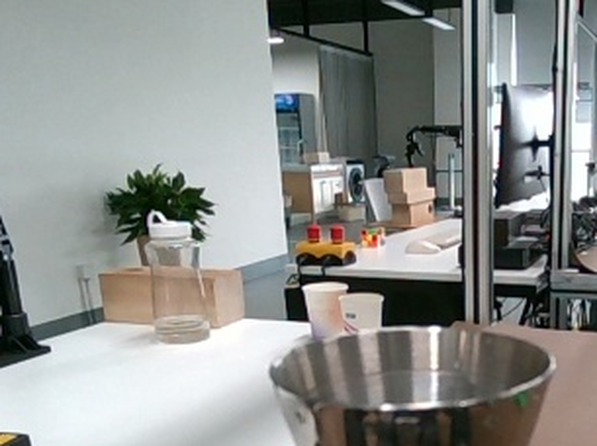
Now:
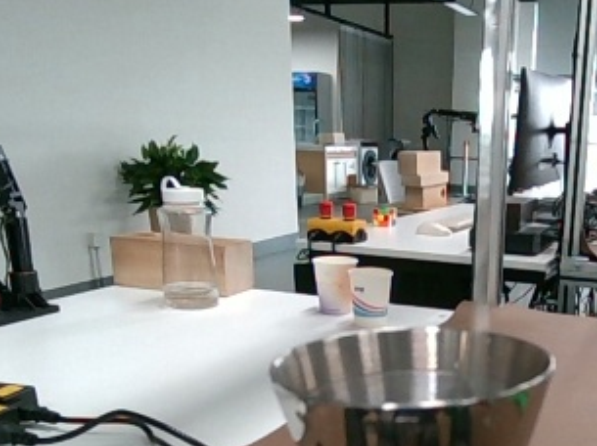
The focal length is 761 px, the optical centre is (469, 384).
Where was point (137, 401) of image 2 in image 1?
[132, 444]
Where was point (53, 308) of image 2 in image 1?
[44, 349]
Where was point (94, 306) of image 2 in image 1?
[85, 344]
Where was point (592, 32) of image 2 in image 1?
[570, 42]
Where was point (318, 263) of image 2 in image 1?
[308, 290]
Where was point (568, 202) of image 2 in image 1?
[555, 214]
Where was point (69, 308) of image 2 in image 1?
[60, 348]
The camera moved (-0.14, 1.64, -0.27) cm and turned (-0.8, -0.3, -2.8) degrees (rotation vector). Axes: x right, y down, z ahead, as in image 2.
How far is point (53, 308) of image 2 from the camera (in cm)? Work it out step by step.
Same point in image 1: (44, 349)
Lens distortion: small
Corrected for the turn = (44, 349) rotated by (0.8, 0.3, 2.8) degrees = (51, 318)
Disparity in y = 318 - 308 = 10 px
Pixels from centre = 318 - 384 = -66 px
Depth = (focal length · move down - pixels from centre · move ahead) / disparity = (761 · 1.64 - (-66) · (-0.27)) / 10 = (1248.04 - 17.82) / 10 = 1230.22 / 10 = 123.0 cm
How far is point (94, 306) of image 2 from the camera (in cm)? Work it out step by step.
Same point in image 1: (85, 344)
Lens distortion: small
Corrected for the turn = (85, 344) rotated by (0.8, 0.3, 2.8) degrees = (92, 315)
Disparity in y = 315 - 306 = 9 px, too small to triangulate
Depth ≈ 126.5 cm
